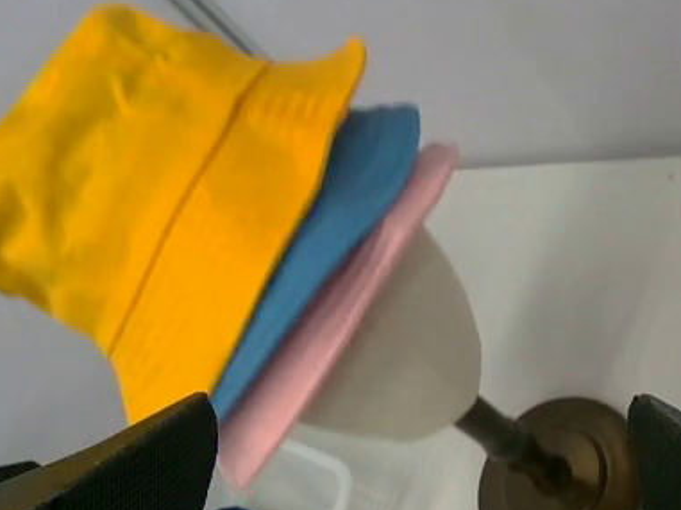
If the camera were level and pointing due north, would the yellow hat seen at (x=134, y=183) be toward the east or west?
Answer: west
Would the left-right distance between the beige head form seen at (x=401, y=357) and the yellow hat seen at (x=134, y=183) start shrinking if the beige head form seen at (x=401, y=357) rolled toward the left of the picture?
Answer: yes
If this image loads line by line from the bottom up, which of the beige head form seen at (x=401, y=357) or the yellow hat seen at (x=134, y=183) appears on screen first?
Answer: the beige head form
